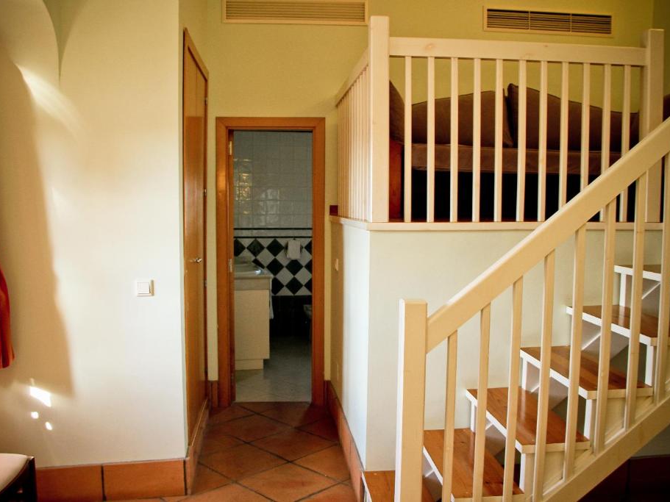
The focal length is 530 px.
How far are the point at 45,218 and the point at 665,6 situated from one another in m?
4.43

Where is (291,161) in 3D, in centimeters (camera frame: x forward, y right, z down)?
(605, -50, -103)

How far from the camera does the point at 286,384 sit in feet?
14.7

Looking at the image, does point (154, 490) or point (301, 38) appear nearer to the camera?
point (154, 490)

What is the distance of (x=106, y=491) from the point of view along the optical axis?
2.71 metres

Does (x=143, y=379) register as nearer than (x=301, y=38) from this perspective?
Yes

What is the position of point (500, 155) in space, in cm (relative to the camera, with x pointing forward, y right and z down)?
(252, 78, -45)

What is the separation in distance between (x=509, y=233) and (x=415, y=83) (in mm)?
1723

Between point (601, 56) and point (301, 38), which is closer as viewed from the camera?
point (601, 56)

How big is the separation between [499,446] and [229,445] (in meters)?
1.74

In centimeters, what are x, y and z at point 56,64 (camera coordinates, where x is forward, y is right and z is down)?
(251, -134, -90)

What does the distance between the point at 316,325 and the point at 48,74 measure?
7.77ft

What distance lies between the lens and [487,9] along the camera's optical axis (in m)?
3.94

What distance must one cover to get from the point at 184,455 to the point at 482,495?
158cm

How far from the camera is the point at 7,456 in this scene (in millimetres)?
2133

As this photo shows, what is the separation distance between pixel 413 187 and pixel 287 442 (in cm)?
183

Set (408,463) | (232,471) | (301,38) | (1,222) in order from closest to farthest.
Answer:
(408,463)
(1,222)
(232,471)
(301,38)

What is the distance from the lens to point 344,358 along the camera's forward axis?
332 cm

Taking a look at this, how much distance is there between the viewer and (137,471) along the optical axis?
273cm

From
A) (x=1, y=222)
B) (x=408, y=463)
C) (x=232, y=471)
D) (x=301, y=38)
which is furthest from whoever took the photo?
(x=301, y=38)

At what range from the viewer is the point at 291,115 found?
3.85m

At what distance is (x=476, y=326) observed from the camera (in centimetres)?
261

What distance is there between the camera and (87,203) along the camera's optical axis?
2.61 m
